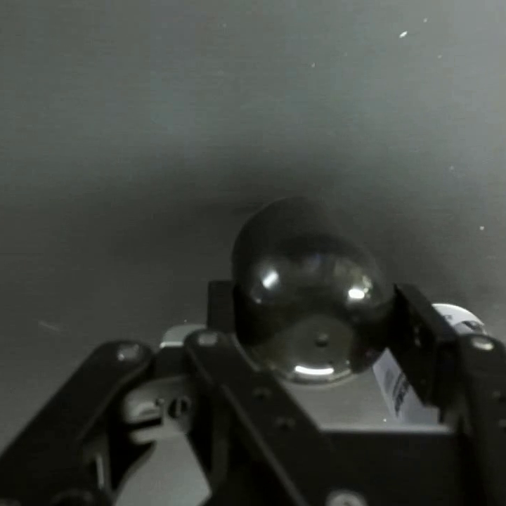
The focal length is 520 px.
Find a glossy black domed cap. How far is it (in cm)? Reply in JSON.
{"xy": [313, 287], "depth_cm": 15.2}
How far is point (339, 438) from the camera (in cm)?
9.2
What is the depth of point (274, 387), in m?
0.10
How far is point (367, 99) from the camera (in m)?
0.20
